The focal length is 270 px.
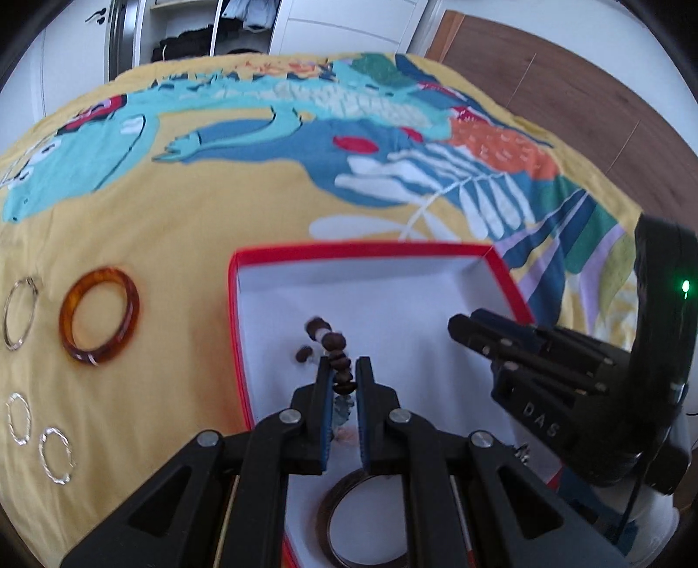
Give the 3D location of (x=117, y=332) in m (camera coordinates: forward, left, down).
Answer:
(0.124, 0.145, 0.024)

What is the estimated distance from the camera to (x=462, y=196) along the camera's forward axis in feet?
1.003

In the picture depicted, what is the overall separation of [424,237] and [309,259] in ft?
0.433

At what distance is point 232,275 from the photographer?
0.422 feet

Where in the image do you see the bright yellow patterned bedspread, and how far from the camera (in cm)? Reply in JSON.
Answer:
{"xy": [183, 210], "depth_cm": 18.7}

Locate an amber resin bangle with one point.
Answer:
(101, 317)

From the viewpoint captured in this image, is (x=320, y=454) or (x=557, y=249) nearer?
(x=320, y=454)

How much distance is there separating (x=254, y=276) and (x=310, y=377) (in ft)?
0.217

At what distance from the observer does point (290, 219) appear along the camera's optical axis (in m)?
0.207

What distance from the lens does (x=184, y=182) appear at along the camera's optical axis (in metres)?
0.204

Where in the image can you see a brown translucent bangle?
[345, 520]

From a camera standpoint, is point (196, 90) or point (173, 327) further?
point (196, 90)

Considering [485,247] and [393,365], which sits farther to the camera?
[485,247]

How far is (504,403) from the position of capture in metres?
0.096

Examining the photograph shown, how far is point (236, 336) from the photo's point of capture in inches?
4.54

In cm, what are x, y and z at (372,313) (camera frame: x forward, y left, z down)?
(18.1, -1.8, 1.2)

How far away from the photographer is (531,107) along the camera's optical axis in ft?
1.939

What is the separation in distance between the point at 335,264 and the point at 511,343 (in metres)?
0.116

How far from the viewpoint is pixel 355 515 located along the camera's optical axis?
10.7 cm

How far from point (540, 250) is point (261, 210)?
336 mm
